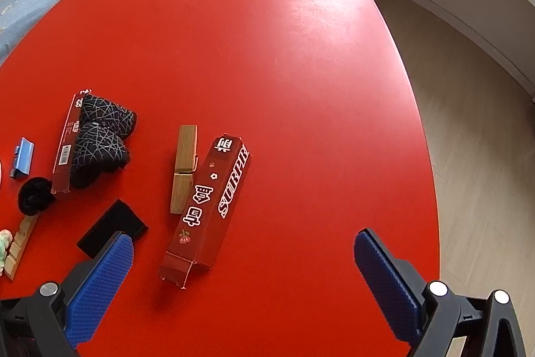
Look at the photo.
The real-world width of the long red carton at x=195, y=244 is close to twenty-six millimetres.
